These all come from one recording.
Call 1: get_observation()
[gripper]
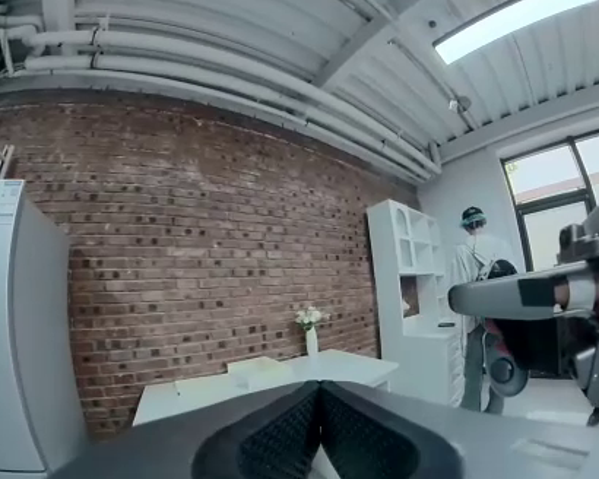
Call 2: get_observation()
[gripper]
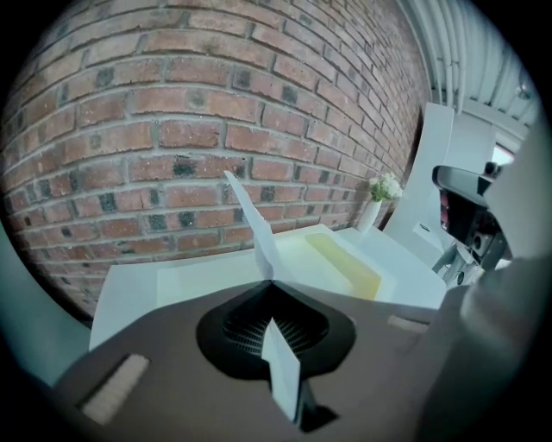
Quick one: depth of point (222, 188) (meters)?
Its depth is about 0.26 metres.
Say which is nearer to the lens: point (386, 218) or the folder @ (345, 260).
The folder @ (345, 260) is in front.
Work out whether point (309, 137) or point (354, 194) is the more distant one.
My answer is point (354, 194).
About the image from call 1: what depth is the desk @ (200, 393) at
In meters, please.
The depth is 0.80 metres.
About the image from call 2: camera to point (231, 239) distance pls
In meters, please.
0.34 metres.
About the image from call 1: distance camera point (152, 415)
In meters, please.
0.58 metres from the camera.
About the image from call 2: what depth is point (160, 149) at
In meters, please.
Point (160, 149) sits about 0.17 metres away.
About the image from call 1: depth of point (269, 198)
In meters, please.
It's roughly 1.55 metres from the lens.
